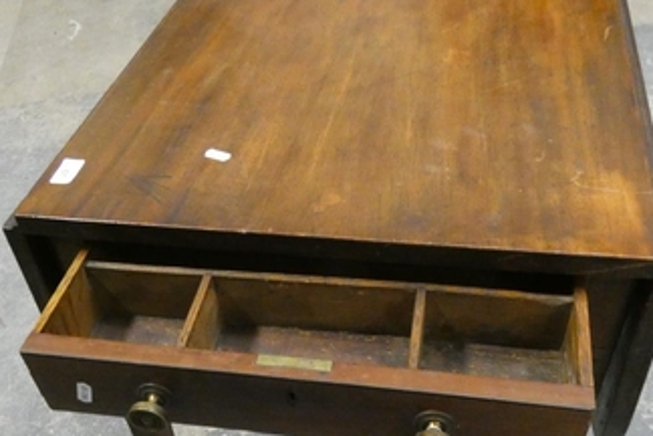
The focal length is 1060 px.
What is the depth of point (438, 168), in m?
0.911
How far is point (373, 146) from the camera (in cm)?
94.0
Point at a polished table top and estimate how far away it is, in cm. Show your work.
Location: (379, 122)
Endpoints: (65, 146), (645, 116)
Apparent size = √((645 - 65)² + (146 - 116)²) = 581 px
Physical size ≈ 53.1 cm
Depth = focal length × physical size / apparent size = 1060 × 53.1 / 581 = 96.9 cm
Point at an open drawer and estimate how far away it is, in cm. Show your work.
Location: (321, 356)
Endpoints: (35, 332), (591, 380)
Apparent size = √((591 - 35)² + (380 - 332)²) = 558 px
Physical size ≈ 45.3 cm
Depth = focal length × physical size / apparent size = 1060 × 45.3 / 558 = 86.1 cm
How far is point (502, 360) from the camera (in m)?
0.905
